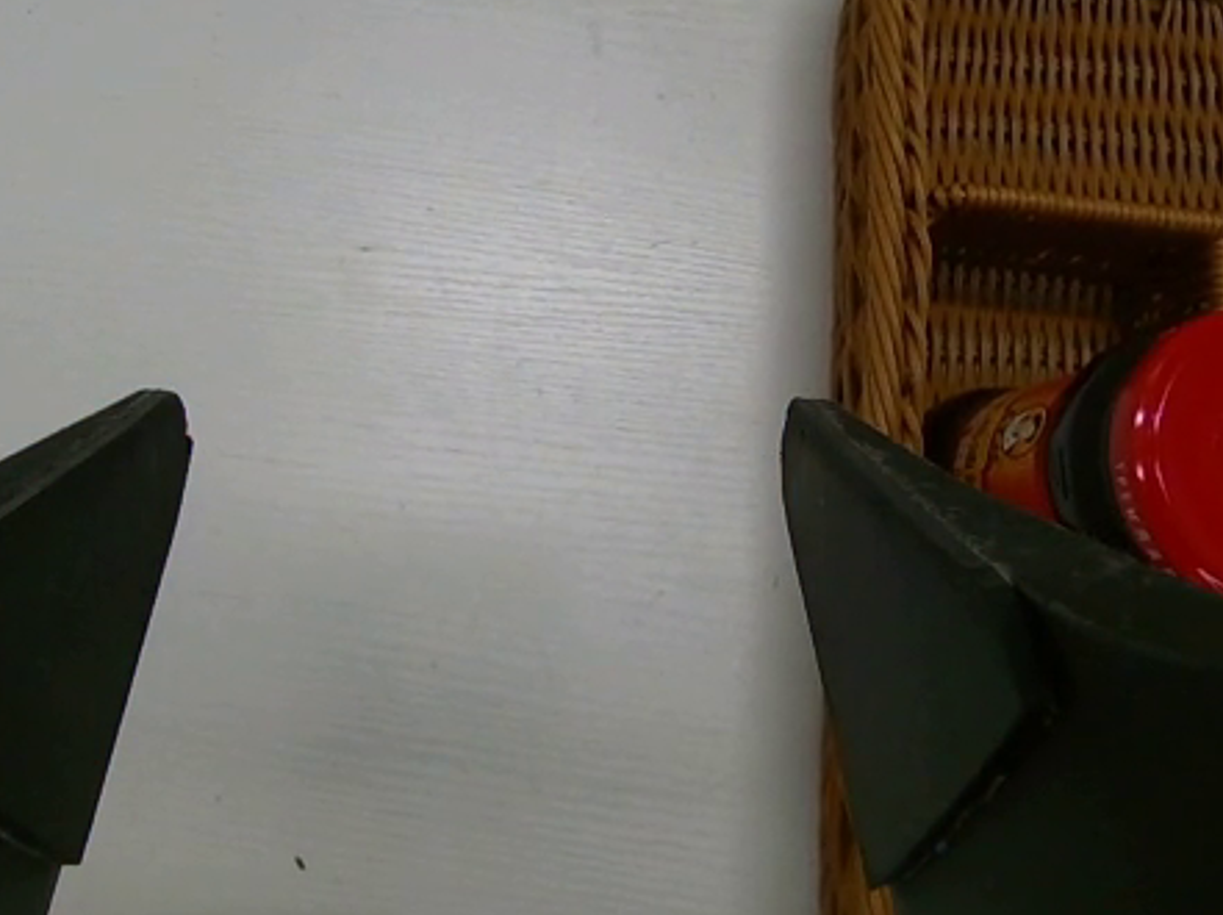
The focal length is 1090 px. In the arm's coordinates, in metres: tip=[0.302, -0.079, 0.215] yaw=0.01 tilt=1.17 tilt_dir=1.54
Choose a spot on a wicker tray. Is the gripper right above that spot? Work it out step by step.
Wicker tray: pixel (1132, 92)
Where the gripper would land: (444, 529)
Offset right in the picture ≈ 0.243 m
Offset up in the picture ≈ 0.153 m
Picture right, in the arm's axes = (cos(yaw), sin(yaw)) = (cos(0.01), sin(0.01)) = (1.000, 0.010)
Picture up, in the arm's axes = (-sin(yaw), cos(yaw)) = (-0.010, 1.000)
Move = offset right × picture right + offset up × picture up = 0.243 × (1.000, 0.010) + 0.153 × (-0.010, 1.000) = (0.241, 0.155) m
Target = tip + move = (0.302, -0.079) + (0.241, 0.155) = (0.543, 0.076) m
Distance to move = √(0.241² + 0.155²) = 0.287 m
Lined up (within 0.02 m)? 0.287 ≥ 0.02, so no
